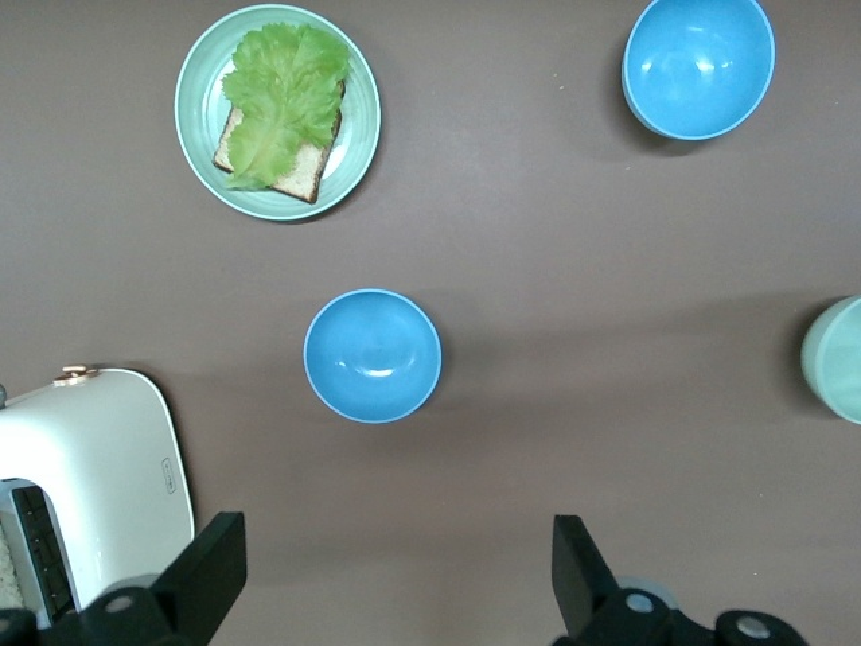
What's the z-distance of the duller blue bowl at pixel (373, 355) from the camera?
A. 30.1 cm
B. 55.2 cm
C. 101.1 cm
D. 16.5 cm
B.
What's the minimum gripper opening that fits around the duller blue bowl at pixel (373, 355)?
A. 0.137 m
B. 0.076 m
A.
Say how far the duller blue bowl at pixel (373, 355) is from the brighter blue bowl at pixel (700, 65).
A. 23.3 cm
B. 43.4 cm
B.
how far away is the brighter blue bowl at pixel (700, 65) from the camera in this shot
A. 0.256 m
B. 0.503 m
B.
